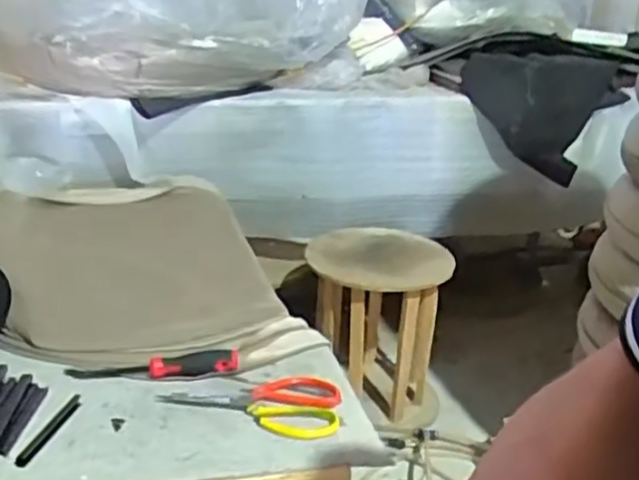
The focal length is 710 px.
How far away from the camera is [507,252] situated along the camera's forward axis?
1.797m

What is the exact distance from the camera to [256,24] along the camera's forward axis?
1.406 meters

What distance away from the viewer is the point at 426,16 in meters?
1.630

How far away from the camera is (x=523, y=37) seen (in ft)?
5.478

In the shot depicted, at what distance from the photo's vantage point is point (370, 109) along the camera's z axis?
1.540 metres

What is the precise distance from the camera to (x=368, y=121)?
60.69 inches

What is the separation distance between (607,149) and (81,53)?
4.060ft

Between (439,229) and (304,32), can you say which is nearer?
(304,32)

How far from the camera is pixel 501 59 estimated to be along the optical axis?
1.625m

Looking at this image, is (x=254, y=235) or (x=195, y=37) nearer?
(x=195, y=37)

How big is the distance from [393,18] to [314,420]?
44.07 inches

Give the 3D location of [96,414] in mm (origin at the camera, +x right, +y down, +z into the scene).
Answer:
(-240, 188, 775)

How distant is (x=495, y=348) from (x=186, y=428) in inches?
48.07

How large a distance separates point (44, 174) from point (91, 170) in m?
0.092

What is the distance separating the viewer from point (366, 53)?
5.183ft

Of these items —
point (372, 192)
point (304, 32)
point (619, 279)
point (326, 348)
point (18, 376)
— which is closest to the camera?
point (18, 376)

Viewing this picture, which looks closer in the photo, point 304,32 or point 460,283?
point 304,32

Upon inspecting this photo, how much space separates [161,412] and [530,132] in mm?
1154

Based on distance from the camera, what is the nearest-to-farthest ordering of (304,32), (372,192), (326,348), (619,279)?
1. (326,348)
2. (619,279)
3. (304,32)
4. (372,192)

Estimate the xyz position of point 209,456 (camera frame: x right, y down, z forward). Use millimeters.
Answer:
(-109, 215, 711)

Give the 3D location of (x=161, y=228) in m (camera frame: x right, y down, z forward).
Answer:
(-0.308, -0.023, 1.396)

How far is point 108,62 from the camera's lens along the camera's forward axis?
1405 millimetres

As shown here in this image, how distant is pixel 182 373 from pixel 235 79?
31.29 inches
